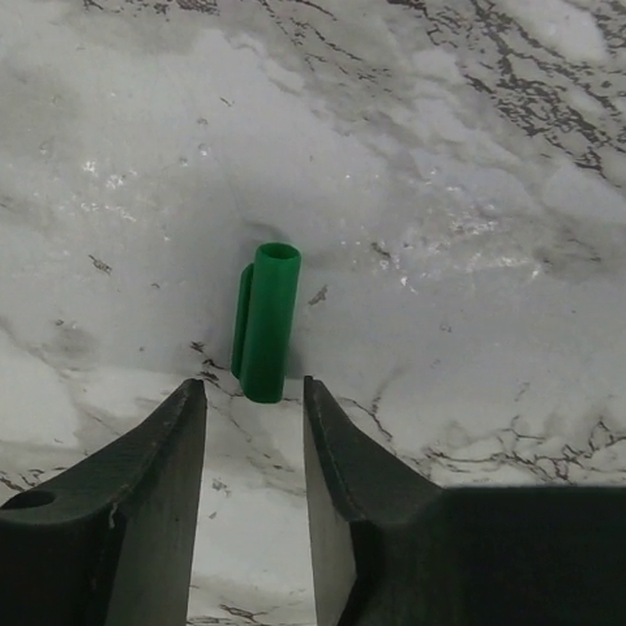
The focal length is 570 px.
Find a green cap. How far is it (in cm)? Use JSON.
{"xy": [268, 320], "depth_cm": 13.8}
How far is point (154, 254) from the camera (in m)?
0.140
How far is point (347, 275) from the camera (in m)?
0.141
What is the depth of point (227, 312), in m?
0.147
